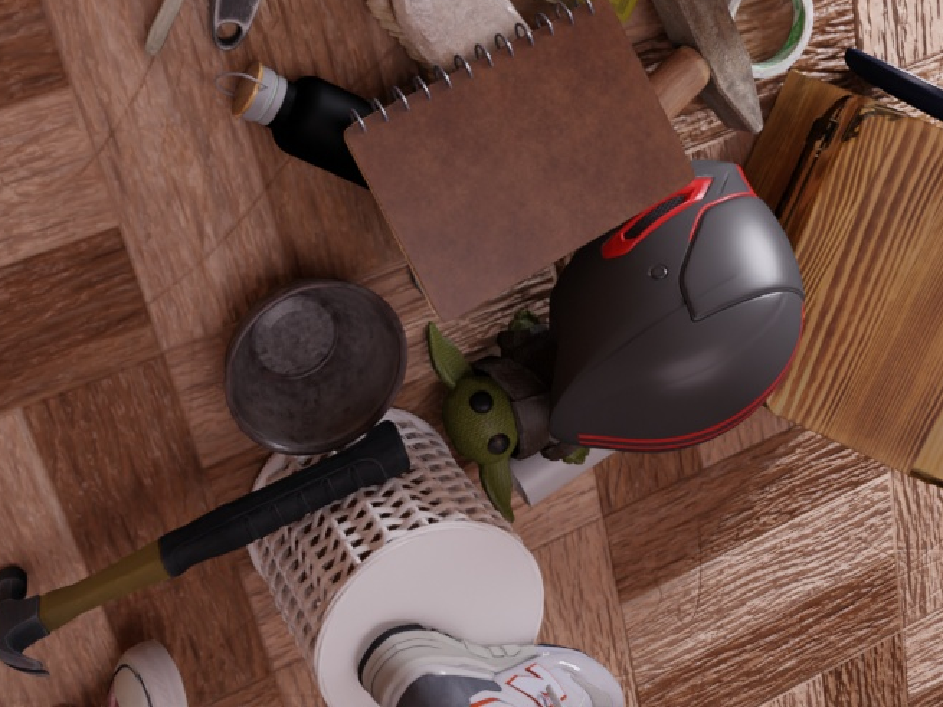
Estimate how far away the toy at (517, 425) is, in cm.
111.5
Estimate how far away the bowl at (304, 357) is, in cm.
102.9
